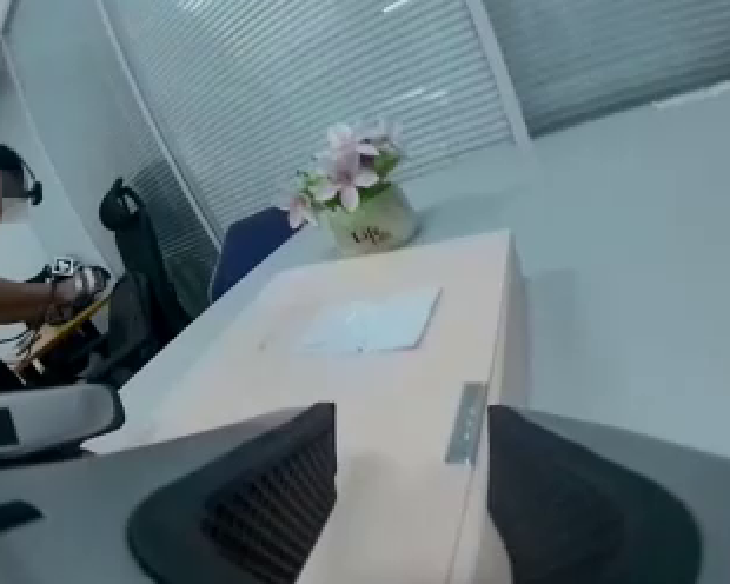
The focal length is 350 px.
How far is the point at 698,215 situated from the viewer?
0.742 ft

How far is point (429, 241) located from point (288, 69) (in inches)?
25.40

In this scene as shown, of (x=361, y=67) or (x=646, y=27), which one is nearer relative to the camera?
(x=646, y=27)

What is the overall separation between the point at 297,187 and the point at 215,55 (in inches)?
28.22

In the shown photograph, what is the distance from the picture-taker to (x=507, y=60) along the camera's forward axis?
0.566m

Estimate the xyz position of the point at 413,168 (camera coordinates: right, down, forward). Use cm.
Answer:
(11.4, -29.7, 80.1)

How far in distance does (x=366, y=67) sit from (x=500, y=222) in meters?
0.542

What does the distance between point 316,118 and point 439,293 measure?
0.759 metres

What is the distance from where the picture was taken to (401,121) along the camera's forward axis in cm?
74.1

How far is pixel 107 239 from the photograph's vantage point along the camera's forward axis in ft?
5.342

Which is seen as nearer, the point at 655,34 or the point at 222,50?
the point at 655,34

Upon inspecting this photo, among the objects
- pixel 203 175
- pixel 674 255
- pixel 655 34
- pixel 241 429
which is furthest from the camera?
pixel 203 175

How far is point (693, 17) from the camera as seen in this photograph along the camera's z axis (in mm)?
355

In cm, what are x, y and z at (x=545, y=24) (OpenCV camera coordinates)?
(34.0, -50.4, 49.4)

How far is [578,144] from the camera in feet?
1.592

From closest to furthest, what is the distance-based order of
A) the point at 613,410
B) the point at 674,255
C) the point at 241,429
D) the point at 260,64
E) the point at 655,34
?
the point at 241,429, the point at 613,410, the point at 674,255, the point at 655,34, the point at 260,64

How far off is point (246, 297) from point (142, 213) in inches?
33.53

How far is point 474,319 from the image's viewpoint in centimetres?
19.0

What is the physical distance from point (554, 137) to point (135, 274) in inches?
55.37

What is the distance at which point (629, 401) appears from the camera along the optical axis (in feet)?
0.525

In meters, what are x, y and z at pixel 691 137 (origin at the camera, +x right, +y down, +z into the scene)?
(0.435, -0.191, 0.322)

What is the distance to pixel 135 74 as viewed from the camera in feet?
3.110

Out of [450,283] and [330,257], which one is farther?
[330,257]
